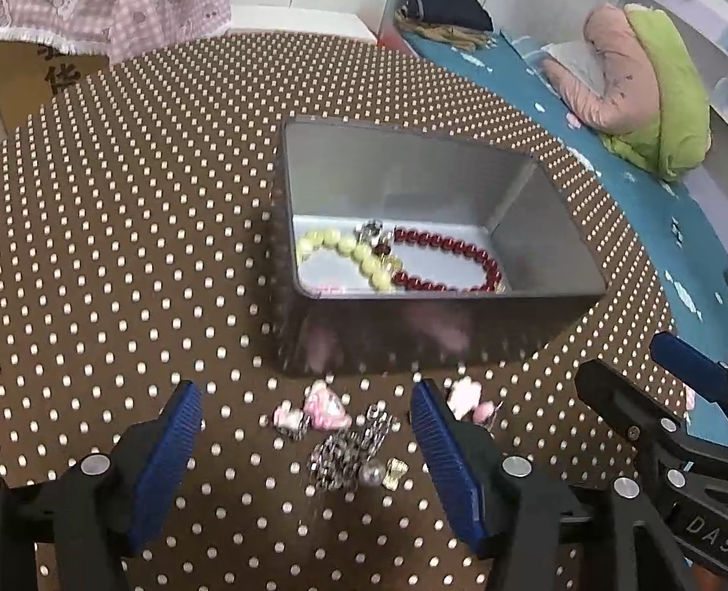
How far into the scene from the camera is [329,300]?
4.77 inches

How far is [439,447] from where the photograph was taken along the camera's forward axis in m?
0.096

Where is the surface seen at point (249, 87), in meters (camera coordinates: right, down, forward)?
(-0.091, -0.173, 0.292)

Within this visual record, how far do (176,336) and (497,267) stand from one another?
18.7 cm

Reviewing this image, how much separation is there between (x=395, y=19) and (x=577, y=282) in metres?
1.513

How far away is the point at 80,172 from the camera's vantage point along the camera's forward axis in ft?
0.662

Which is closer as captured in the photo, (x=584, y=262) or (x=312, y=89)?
(x=584, y=262)

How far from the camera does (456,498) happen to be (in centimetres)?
8.1

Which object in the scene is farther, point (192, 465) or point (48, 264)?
point (48, 264)

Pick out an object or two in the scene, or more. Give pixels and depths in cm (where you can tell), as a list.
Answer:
- silver metal tin [431, 331]: 15.4 cm
- dark red bead bracelet [458, 250]
- round polka-dot table [101, 273]: 17.4 cm
- pale green bead bracelet [350, 250]
- small ball [372, 473]: 15.4 cm

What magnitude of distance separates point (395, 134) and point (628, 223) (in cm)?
29.8

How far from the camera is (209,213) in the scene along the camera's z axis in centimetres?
21.1

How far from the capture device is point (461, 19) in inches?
46.57

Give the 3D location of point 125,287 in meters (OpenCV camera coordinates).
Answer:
(-0.117, -0.004, 0.173)

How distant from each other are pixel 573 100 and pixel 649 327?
132.4cm

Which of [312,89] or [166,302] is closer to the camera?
[166,302]

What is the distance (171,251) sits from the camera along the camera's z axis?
0.191 metres

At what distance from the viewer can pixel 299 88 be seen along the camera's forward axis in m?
0.306
